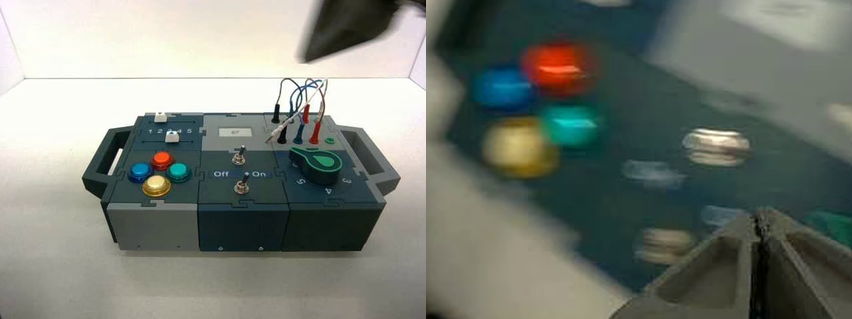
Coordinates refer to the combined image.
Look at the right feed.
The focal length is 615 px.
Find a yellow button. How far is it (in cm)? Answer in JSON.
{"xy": [517, 147], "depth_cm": 32.6}
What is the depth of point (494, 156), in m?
0.335
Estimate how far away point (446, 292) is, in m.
0.449
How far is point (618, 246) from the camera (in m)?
0.307
